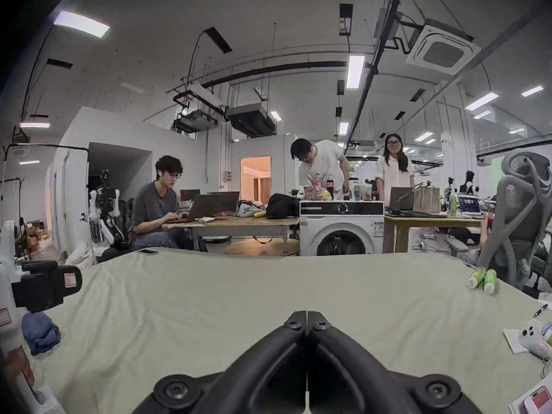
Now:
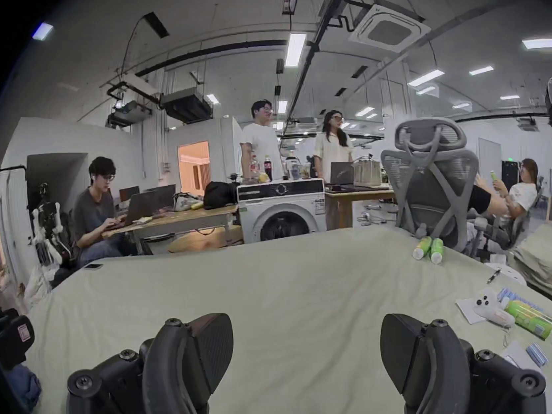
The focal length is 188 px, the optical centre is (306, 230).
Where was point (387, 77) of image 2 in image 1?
[445, 100]
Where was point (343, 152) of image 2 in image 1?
[403, 177]
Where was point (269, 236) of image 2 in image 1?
[324, 252]
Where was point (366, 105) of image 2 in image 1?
[425, 130]
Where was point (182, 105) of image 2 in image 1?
[247, 120]
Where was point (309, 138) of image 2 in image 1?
[369, 162]
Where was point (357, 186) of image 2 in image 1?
[416, 212]
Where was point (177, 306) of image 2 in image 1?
[232, 301]
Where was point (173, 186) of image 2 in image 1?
[237, 193]
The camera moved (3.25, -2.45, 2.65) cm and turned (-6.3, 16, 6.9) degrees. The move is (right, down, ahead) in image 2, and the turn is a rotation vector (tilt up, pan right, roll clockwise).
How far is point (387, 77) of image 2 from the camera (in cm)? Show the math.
Same point in image 1: (445, 100)
Lens distortion: too large to triangulate
Estimated depth: about 469.8 cm
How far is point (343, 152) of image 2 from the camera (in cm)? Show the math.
Same point in image 1: (403, 177)
Lens distortion: too large to triangulate
Estimated depth: about 189.9 cm
